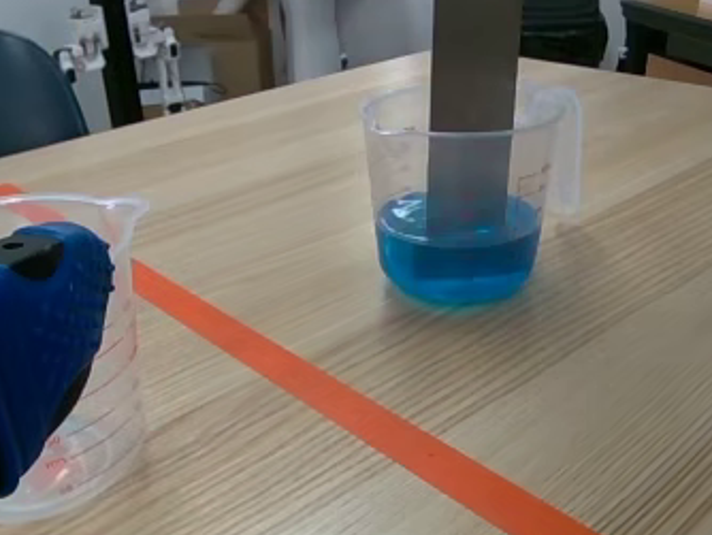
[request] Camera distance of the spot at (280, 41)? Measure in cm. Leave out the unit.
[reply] 244.7
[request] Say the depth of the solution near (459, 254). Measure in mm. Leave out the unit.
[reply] 370
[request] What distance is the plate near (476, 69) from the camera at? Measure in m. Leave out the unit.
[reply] 0.373
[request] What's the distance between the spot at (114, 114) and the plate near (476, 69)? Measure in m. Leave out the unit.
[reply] 1.688
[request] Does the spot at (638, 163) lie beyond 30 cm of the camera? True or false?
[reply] true
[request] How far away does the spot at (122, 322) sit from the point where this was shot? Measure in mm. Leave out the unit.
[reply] 268
